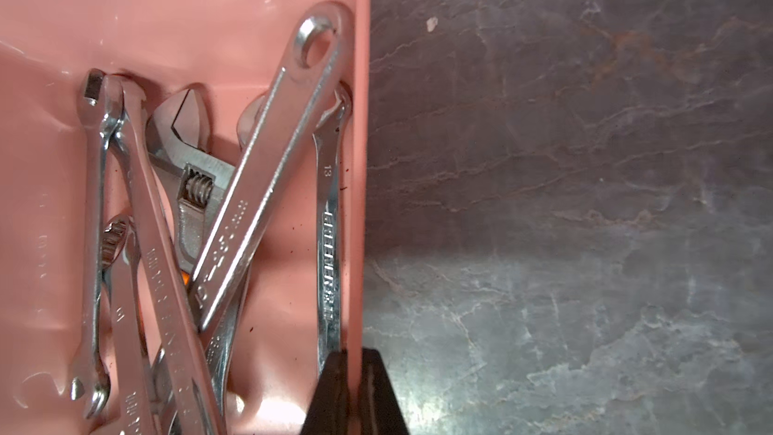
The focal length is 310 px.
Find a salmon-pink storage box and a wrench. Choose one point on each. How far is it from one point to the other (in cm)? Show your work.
Salmon-pink storage box: pixel (177, 12), depth ≈ 11.8 cm
Wrench: pixel (100, 113), depth ≈ 14.9 cm
Gap in the image plane ≈ 6.1 cm
Depth gap = 14.9 − 11.8 = 3.1 cm
Total distance = √(gap in the image plane² + depth gap²) = √(6.1² + 3.1²) = 6.8 cm
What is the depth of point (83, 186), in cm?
16.3
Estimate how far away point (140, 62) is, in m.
0.150
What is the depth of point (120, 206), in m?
0.161
